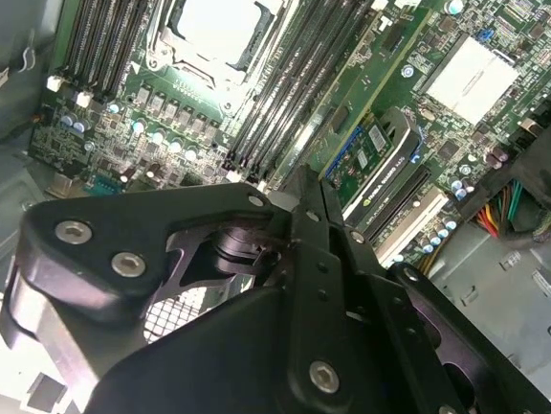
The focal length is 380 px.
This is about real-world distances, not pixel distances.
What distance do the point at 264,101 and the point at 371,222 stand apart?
0.131 metres

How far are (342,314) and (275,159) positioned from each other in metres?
0.213

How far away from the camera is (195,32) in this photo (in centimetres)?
23.9

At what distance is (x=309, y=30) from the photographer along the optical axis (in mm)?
239

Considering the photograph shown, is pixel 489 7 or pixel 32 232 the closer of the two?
pixel 32 232

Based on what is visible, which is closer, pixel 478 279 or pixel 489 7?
pixel 489 7

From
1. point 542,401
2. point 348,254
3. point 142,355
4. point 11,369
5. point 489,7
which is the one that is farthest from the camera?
point 11,369

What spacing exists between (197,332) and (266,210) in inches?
2.28

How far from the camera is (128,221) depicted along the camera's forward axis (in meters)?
0.083

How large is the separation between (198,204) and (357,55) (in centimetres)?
18.9

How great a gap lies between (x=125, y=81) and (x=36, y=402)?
0.398 meters

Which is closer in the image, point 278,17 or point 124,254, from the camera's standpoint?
point 124,254

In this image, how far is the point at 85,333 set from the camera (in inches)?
2.67

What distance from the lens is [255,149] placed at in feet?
0.926

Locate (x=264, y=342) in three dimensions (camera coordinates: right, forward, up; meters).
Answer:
(-0.002, 0.075, -0.027)

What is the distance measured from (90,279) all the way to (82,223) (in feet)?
0.049

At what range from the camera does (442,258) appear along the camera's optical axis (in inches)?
12.26

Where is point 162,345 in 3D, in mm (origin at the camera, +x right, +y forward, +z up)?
(-19, 65, -24)

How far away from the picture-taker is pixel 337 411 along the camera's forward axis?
0.060 m

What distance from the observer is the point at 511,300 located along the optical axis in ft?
0.771

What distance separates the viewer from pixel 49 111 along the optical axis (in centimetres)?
27.9

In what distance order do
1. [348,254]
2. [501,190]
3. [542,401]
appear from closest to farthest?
[542,401], [348,254], [501,190]

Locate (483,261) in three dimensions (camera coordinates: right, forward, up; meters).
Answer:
(0.152, 0.271, -0.040)
